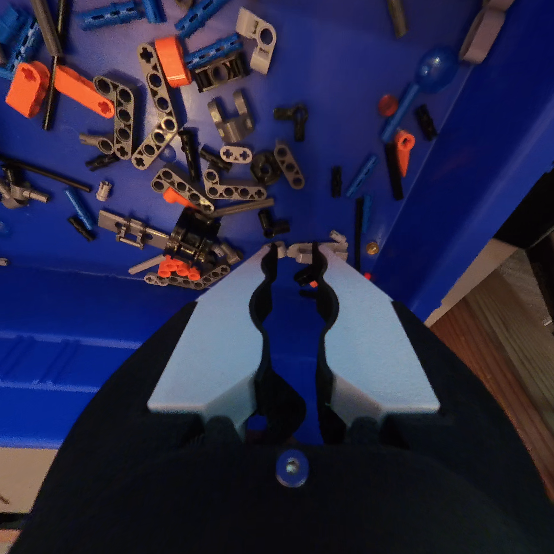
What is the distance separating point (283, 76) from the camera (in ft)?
0.386

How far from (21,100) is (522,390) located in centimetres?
43.6

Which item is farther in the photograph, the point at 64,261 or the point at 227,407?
the point at 64,261

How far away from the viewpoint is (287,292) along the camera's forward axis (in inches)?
8.09

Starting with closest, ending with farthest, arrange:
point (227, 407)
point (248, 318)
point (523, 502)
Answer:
point (523, 502) → point (227, 407) → point (248, 318)

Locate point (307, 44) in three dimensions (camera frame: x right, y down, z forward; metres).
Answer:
(0.012, -0.094, 0.110)

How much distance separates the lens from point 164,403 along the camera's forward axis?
0.065 metres

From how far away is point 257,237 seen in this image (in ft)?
0.570

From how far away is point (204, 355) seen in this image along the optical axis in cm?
7.6

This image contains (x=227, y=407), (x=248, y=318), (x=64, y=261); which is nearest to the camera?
(x=227, y=407)

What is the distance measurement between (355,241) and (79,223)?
161mm

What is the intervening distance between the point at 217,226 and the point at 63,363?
109mm

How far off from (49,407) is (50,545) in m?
0.122

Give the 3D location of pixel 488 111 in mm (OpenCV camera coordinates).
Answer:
(82, -64, 102)

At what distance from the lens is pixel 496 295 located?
1.311 feet

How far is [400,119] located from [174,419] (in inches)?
5.62

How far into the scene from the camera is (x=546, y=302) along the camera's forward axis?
0.686ft

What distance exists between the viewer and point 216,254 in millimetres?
182

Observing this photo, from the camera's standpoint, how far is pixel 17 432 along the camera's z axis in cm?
13.4

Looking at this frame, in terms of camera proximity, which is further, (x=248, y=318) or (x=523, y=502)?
(x=248, y=318)

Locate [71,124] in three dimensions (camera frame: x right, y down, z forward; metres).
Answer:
(-0.095, -0.071, 0.135)

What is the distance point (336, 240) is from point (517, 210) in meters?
0.106
